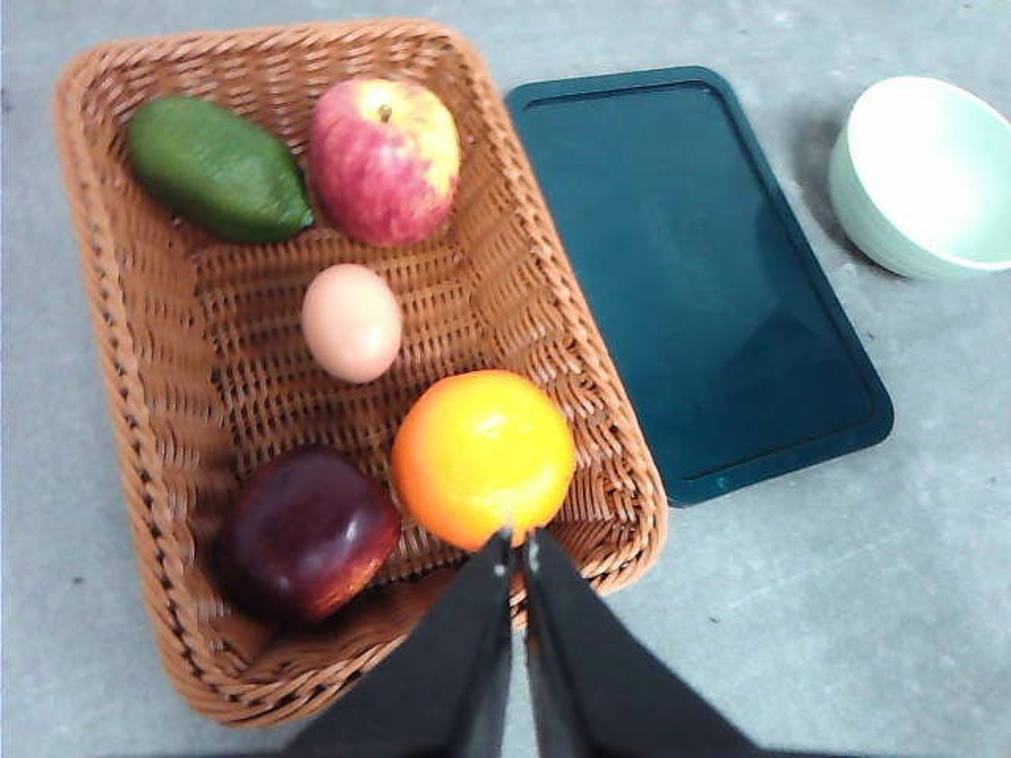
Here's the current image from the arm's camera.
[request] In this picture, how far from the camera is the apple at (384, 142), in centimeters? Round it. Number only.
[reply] 32
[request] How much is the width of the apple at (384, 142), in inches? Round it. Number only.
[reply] 3
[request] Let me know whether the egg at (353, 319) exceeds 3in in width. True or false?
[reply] false
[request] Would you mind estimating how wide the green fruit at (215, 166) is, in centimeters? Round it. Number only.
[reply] 5
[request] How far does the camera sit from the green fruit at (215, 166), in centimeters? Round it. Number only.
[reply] 32
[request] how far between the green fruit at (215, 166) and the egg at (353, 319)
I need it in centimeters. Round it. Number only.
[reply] 9
